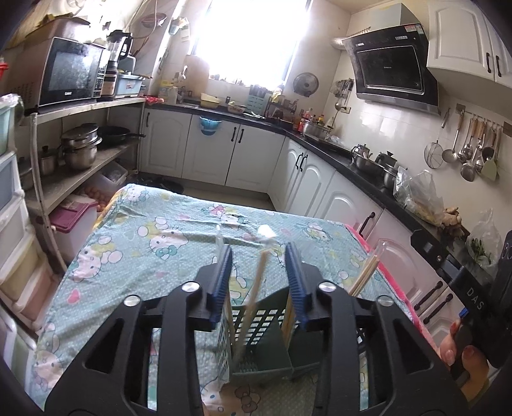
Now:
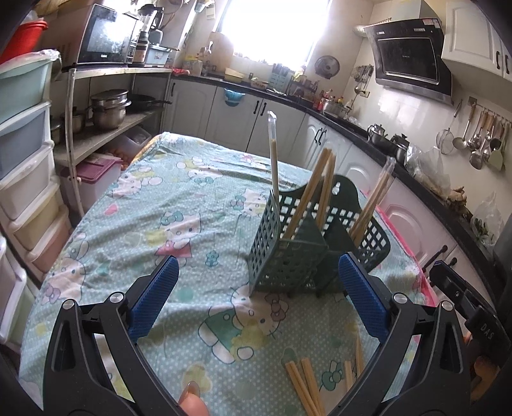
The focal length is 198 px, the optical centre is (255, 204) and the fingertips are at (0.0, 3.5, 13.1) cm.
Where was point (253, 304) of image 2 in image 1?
[222, 401]
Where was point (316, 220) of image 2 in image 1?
[283, 329]
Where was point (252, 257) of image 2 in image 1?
[220, 350]
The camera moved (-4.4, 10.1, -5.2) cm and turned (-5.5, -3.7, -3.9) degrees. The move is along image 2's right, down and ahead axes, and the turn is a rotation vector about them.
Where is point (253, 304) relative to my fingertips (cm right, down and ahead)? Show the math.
Same point in image 1: (222, 401)
Lens distortion: too large to triangulate
Depth ≈ 23.0 cm
Right of the camera ≈ -0.3 cm
Down from the camera ≈ 12.9 cm
From the fingertips = (right, down, depth) - fingertips = (-0.3, 12.9, 23.0) - (0.0, 3.5, 13.1) = (-0.3, 9.4, 9.9) cm
Would closing now pinch that exact spot? no
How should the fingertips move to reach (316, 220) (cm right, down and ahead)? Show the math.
Same point in image 1: (283, 329)
Lens distortion: too large to triangulate
Depth ≈ 24.5 cm
Right of the camera ≈ 7.9 cm
Down from the camera ≈ 2.1 cm
From the fingertips = (right, down, depth) - fingertips = (7.9, 2.1, 24.5) - (0.0, 3.5, 13.1) = (7.9, -1.4, 11.4) cm
Would closing now pinch that exact spot? no
